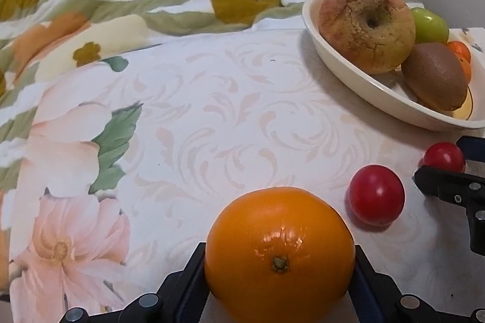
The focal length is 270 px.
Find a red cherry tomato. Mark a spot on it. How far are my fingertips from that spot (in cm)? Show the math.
Where the fingertips would meet: at (280, 250), depth ~ 13.1 cm
Red cherry tomato: at (375, 192), depth ~ 12.6 cm
Ahead = object depth - fingertip depth = 12.6 - 13.1 = -0.5 cm
Right of the fingertips ~ 4.6 cm
Down from the fingertips ~ -2.9 cm
Distance = sqrt(ahead**2 + right**2 + down**2) = sqrt((-0.5)**2 + 4.6**2 + (-2.9)**2) = 5.5 cm
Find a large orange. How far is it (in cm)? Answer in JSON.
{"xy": [281, 249], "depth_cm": 8.1}
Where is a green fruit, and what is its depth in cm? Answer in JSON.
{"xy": [431, 27], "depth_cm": 19.1}
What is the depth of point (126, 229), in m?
0.124
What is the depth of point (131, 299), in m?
0.108
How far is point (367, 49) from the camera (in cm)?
15.4
